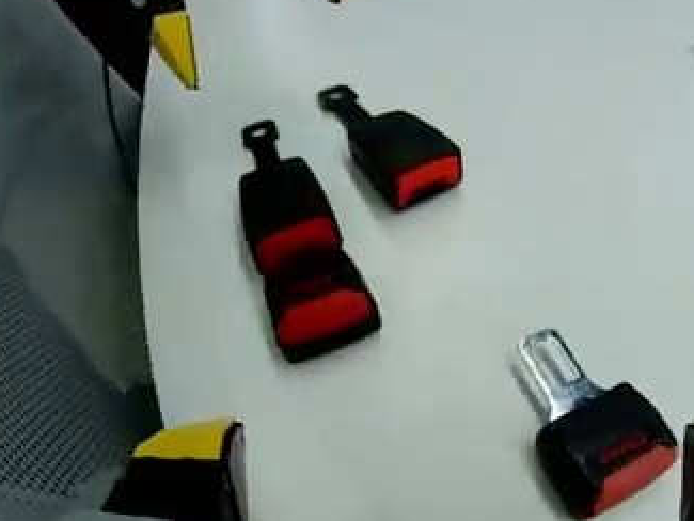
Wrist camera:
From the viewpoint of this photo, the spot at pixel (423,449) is 7 in away.
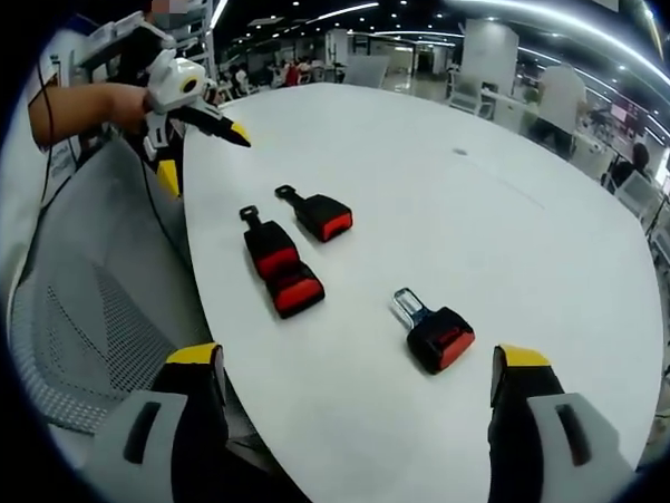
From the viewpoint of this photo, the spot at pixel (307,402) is 7 in away.
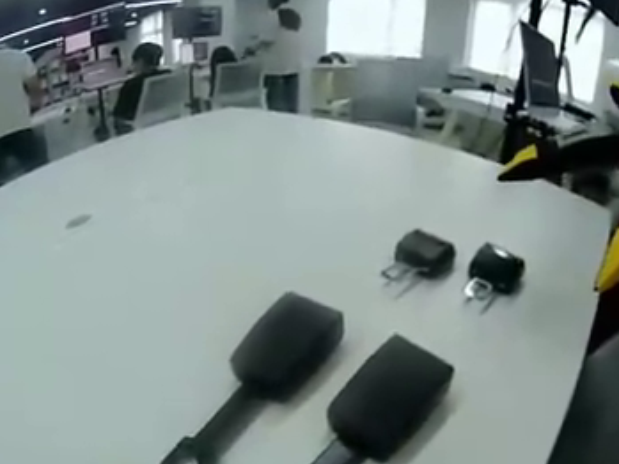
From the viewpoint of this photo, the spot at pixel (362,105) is 138 in away.
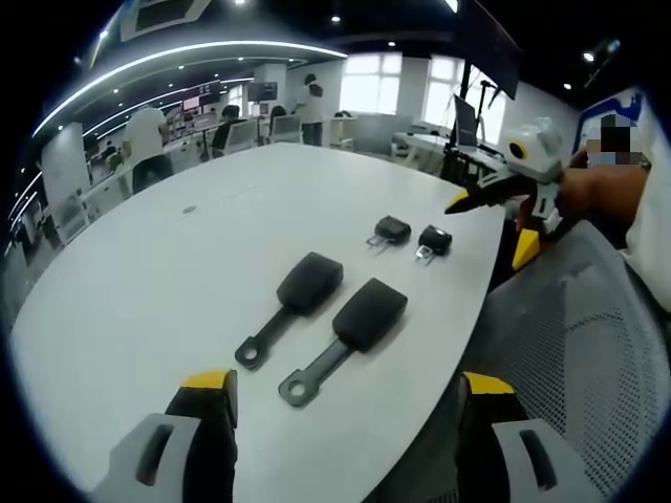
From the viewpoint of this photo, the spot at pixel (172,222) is 13 in away.
